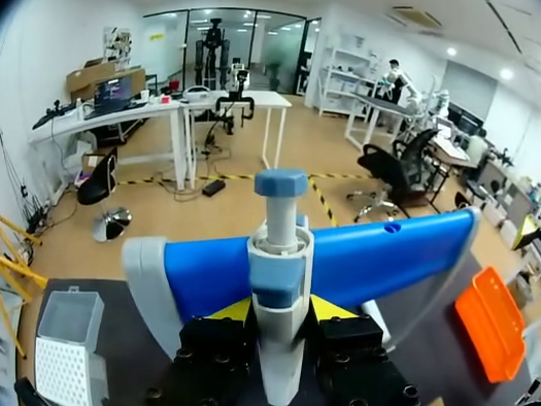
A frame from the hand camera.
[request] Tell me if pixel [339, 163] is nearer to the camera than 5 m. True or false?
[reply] True
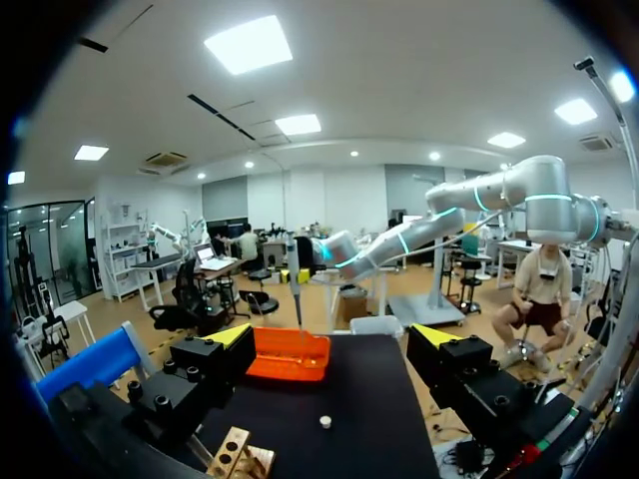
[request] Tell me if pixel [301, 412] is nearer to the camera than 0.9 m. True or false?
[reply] True
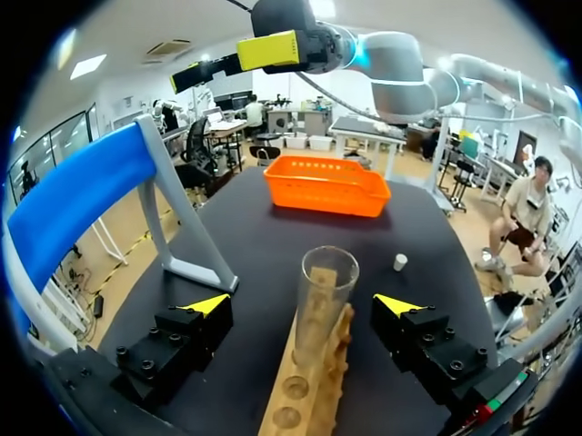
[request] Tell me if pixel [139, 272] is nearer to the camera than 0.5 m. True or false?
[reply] False
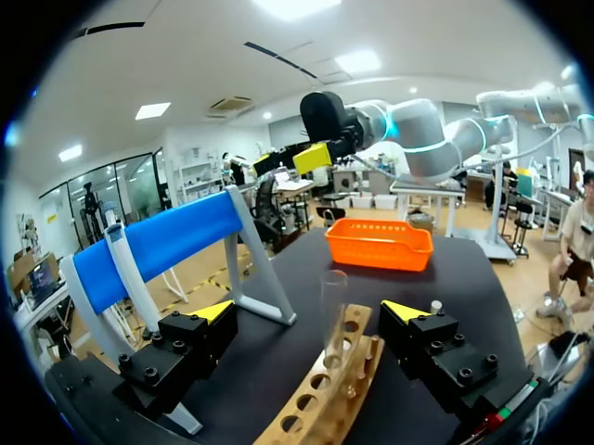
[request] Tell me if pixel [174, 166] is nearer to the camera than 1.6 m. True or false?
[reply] False
